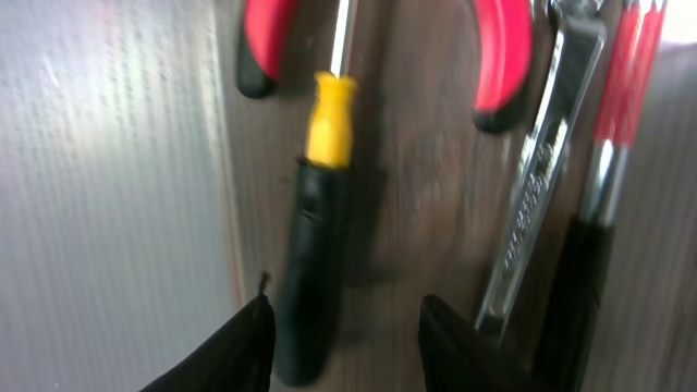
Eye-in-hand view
The z-distance from the camera to the surface at (428, 217) is 12.2 centimeters.
Seen from the camera, the surface at (394, 241) lies at a depth of 12.4 centimeters.
In this image, the depth of the surface at (259, 147) is roughly 11.6 centimeters.
The depth of the surface at (547, 210) is 12.0 centimeters.
The distance between the lens and the surface at (191, 159) is 11.8 centimeters.
